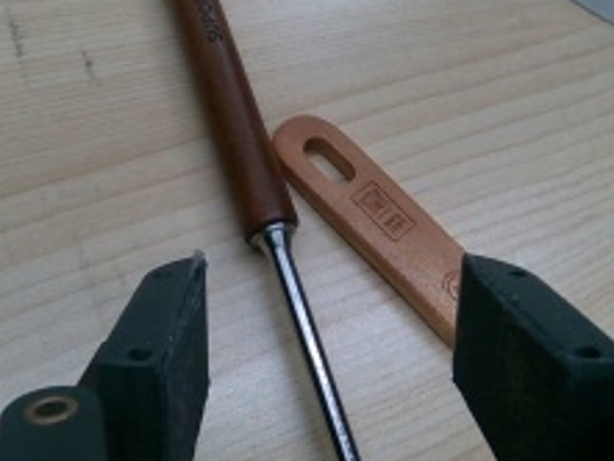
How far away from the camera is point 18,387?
15.4cm

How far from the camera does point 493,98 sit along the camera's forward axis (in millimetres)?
238

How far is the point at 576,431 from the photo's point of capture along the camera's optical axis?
0.074 metres

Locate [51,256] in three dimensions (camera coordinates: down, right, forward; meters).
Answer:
(0.008, -0.075, 0.173)

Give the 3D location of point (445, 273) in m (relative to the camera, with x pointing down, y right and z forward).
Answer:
(0.013, 0.042, 0.186)

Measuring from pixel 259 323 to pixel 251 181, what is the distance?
4.2 cm

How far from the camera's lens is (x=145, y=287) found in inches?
3.62

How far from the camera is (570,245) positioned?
212 mm

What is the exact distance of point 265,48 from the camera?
0.743 feet

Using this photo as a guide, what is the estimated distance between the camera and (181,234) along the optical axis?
18.4 centimetres

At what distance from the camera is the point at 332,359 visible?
17.5cm

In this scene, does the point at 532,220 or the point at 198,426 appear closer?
the point at 198,426

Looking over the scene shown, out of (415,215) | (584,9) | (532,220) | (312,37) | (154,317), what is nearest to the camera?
(154,317)

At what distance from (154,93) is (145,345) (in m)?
0.149

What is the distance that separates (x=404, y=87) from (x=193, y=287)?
15.9 centimetres

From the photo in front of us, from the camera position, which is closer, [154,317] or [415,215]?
[154,317]

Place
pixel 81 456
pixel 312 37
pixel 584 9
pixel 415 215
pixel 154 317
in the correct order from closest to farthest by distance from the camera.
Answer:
pixel 81 456
pixel 154 317
pixel 415 215
pixel 312 37
pixel 584 9

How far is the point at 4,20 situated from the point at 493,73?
0.597ft

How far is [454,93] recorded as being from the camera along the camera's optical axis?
235mm

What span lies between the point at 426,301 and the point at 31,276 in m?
0.115

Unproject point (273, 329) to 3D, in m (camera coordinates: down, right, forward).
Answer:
(0.029, -0.010, 0.176)

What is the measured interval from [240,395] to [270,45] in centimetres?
13.1

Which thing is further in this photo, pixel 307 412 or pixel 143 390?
pixel 307 412
